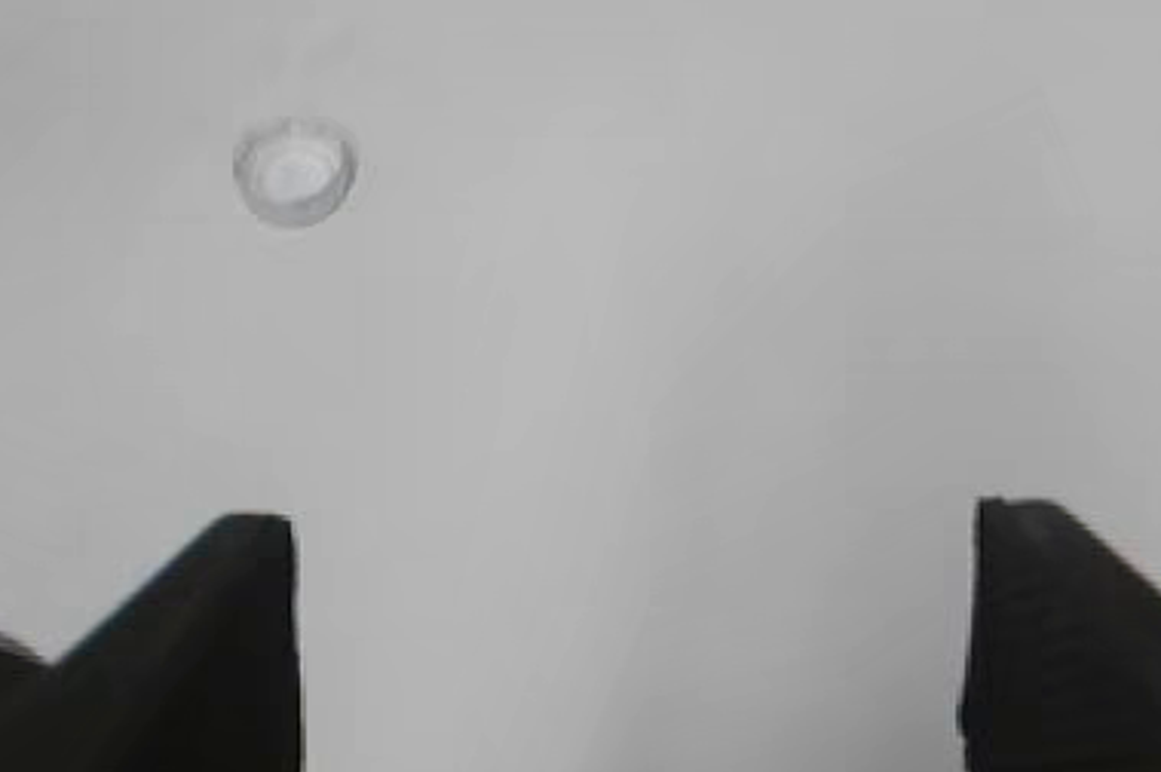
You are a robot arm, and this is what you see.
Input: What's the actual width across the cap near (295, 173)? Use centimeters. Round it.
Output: It measures about 3 cm.
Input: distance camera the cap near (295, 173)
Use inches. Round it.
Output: Roughly 16 in from the viewpoint.
